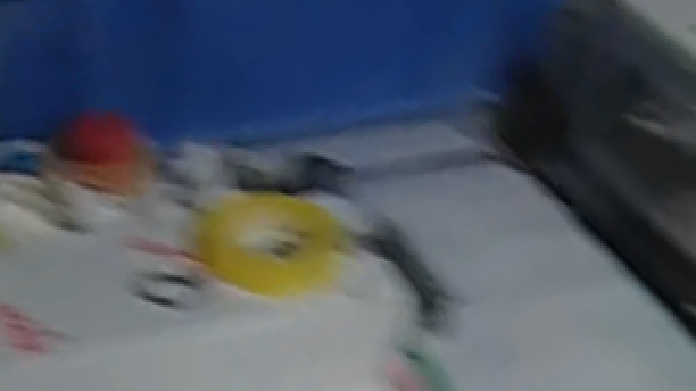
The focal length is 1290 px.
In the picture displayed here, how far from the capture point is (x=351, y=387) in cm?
50.6

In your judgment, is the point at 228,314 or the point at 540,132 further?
the point at 540,132

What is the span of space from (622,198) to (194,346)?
24.8cm

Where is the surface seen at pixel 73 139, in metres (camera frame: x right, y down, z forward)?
(-0.120, -0.024, 0.561)

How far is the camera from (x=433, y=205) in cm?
62.0

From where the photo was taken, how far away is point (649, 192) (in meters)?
0.62

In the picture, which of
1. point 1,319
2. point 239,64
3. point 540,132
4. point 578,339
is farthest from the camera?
point 540,132

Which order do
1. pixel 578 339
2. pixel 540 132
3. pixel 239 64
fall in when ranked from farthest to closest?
pixel 540 132, pixel 239 64, pixel 578 339

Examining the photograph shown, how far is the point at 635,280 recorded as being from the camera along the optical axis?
59.6 cm

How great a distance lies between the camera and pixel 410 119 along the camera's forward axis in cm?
72.0

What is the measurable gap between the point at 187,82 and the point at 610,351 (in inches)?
9.62

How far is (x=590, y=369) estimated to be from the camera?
0.54 m

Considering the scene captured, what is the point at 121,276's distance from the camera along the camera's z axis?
49.1cm

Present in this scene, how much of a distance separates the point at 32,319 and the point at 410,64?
0.30 m

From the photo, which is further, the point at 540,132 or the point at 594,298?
the point at 540,132

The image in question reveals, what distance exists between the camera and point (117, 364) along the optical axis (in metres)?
0.47

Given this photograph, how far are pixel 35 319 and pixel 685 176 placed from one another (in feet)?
1.00

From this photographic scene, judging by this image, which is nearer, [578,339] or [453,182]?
[578,339]

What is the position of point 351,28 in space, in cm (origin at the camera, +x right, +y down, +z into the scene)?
(0.2, -8.6, 66.2)

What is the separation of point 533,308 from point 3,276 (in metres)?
0.22

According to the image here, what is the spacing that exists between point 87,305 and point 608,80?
328 mm

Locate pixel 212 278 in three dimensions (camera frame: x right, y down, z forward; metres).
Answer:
(-0.052, 0.032, 0.500)

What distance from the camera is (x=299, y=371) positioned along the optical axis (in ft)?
1.62
